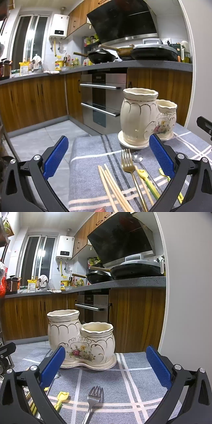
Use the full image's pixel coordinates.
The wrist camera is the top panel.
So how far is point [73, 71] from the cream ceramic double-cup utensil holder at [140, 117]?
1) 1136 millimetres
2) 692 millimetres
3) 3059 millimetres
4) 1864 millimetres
1)
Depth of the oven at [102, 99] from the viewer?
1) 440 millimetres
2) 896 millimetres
2)
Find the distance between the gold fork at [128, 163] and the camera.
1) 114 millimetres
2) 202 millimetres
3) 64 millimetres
2)
